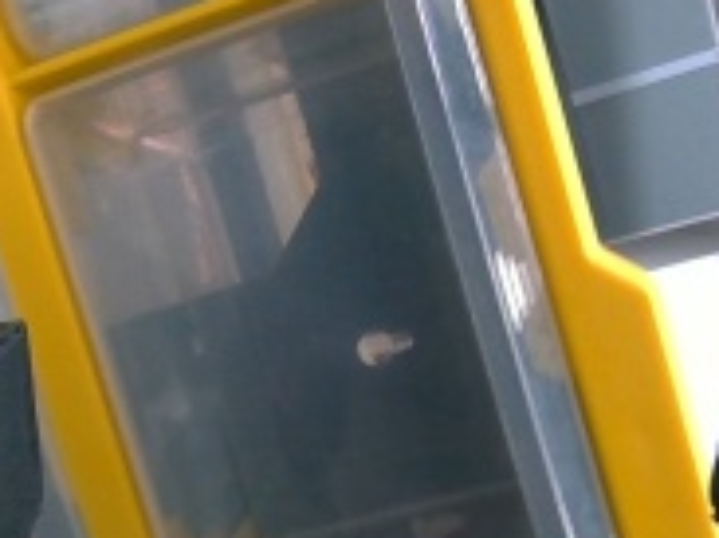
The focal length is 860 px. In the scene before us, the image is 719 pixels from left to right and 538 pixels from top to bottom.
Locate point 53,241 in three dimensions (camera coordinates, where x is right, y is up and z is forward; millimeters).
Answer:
(-57, 5, 155)

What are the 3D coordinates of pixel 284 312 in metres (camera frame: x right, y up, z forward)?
(-0.014, -0.008, 0.154)

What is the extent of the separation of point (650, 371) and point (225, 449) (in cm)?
7.6

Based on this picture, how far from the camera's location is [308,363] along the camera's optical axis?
0.506 feet

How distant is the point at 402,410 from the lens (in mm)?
152

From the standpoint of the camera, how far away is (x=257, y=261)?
0.155 metres

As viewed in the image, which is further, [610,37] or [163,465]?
[610,37]

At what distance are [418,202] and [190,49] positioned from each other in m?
0.049

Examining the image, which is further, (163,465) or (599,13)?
(599,13)

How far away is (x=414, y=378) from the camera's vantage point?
0.152 metres

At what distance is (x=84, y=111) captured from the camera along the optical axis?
156 mm

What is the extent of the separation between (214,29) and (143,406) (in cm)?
7.0

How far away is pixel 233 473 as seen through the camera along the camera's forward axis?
0.512ft

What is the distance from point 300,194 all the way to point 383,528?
6.2cm

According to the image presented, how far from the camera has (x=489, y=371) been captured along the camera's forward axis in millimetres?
142

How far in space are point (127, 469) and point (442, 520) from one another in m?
0.059

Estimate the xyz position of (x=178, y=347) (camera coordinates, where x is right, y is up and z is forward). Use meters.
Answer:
(-0.034, -0.015, 0.157)

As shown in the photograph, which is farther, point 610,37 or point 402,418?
point 610,37

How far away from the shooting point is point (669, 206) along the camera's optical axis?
2.054 m

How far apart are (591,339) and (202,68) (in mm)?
82

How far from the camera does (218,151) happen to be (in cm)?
15.4
